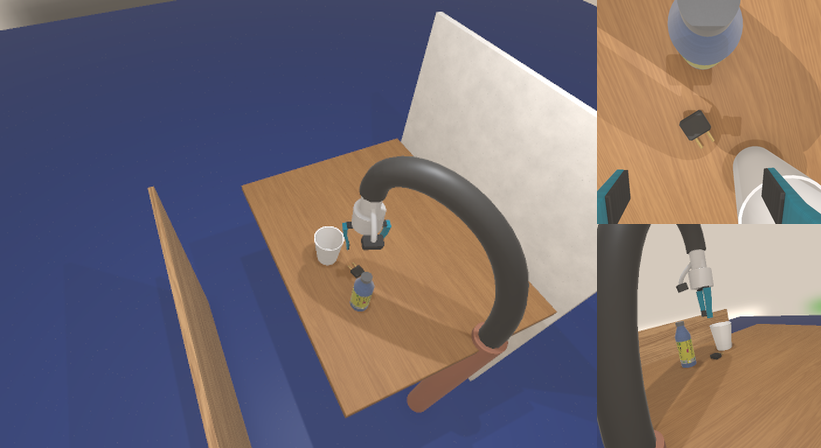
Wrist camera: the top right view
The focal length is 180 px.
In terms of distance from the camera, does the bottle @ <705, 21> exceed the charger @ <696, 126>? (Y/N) N.
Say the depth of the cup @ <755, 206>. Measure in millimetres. 239 millimetres.
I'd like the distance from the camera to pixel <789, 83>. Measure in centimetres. 25.8 centimetres.
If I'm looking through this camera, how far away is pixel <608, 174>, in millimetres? 269 millimetres.
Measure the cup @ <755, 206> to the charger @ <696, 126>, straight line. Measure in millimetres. 129 millimetres.
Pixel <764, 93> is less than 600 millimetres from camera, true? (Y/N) Y.
